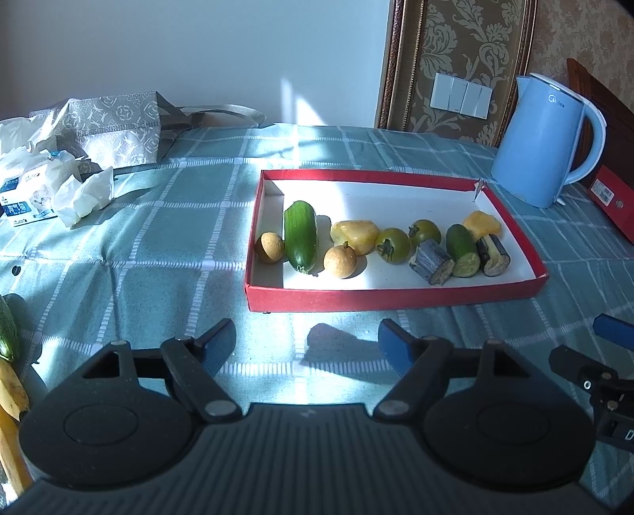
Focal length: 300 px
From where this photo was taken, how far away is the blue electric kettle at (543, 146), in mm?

359 millimeters.

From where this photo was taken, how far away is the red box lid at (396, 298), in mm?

233 millimeters.

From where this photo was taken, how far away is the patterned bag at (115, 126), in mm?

372 millimeters.

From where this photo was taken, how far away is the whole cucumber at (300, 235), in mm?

266 millimeters.

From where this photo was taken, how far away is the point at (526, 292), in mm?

251 millimeters.

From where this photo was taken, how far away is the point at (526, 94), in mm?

352 millimeters.

